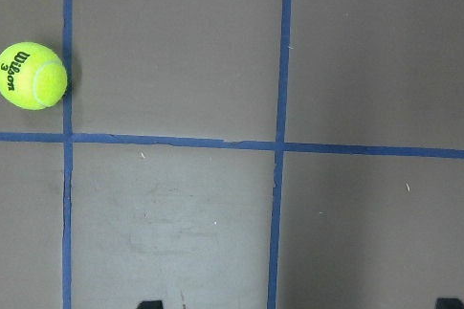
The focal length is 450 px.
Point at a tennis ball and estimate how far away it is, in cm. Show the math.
Pixel: (30, 71)
Opposite edges: (31, 42), (31, 109)
Apparent span = 109 - 42 = 67 px
True span ≈ 6.7 cm
Depth = focal length × true span / apparent span = 450 × 6.7 / 67 = 45.0 cm
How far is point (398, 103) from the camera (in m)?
0.50
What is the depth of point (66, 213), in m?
0.51
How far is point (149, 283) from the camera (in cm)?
52.2
